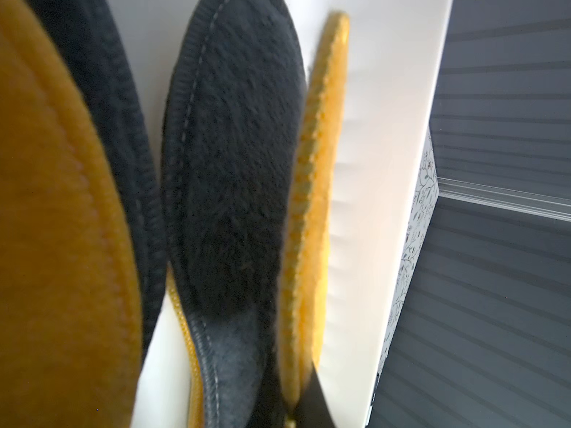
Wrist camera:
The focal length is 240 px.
In camera coordinates, point x=149, y=254 has a depth of 2.7 inches.
The Euclidean distance from point x=535, y=20 to point x=116, y=387 measures 17.0 inches.
Of point x=195, y=115 and point x=535, y=20, the one nearer the lens is point x=195, y=115.
